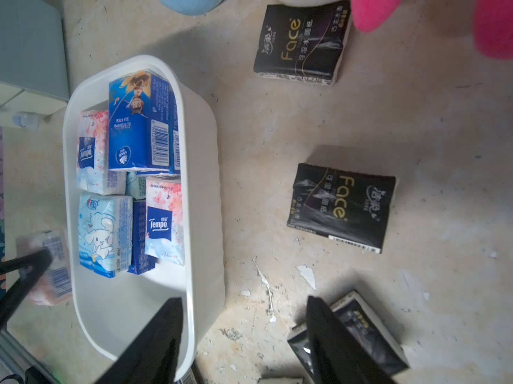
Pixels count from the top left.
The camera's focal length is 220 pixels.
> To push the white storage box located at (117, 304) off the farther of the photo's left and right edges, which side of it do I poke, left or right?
Left
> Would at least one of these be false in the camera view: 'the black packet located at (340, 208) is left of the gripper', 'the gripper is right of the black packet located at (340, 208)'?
Yes
